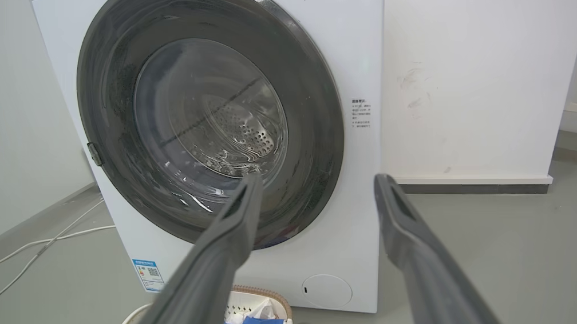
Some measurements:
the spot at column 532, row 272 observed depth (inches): 26.5
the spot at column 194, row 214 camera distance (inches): 22.7
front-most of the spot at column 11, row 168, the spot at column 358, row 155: spot at column 358, row 155
